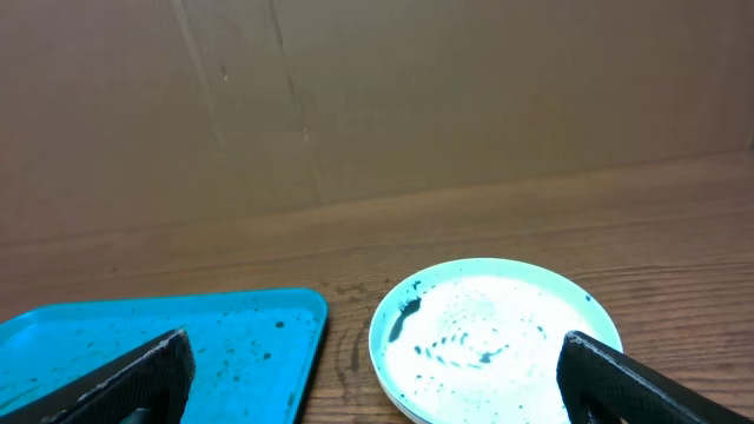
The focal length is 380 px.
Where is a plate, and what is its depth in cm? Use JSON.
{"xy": [473, 322], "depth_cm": 32.9}
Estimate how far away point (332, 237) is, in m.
0.541
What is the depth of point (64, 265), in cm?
61.8
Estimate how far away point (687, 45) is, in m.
0.508
